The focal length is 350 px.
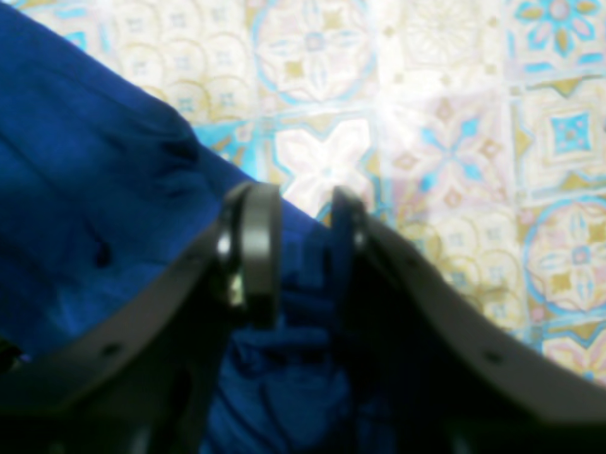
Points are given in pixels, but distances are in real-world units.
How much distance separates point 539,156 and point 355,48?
150mm

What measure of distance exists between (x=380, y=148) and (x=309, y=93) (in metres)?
0.061

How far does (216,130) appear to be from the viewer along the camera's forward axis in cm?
23.2

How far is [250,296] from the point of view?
9.7 cm

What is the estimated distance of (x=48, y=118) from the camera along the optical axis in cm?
21.6

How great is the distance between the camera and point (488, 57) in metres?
0.241

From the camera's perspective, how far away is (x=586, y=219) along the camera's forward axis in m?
0.249

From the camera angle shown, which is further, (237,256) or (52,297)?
(52,297)

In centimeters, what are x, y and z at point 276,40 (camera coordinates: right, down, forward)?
(-1.8, -12.6, 23.2)

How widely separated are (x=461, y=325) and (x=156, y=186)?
0.643 ft

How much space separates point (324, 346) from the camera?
21.6cm

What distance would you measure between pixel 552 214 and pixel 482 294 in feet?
0.247

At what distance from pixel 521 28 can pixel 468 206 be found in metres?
0.129

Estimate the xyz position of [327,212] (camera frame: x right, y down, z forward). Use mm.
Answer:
(17, -10, 238)

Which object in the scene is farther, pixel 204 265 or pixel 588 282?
pixel 588 282

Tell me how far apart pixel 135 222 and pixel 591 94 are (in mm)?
323

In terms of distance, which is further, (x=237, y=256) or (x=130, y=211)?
(x=130, y=211)

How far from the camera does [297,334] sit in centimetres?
21.3

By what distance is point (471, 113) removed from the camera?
0.791 ft

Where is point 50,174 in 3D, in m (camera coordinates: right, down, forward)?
(-0.159, -0.033, 0.215)

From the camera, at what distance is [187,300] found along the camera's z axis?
0.238ft
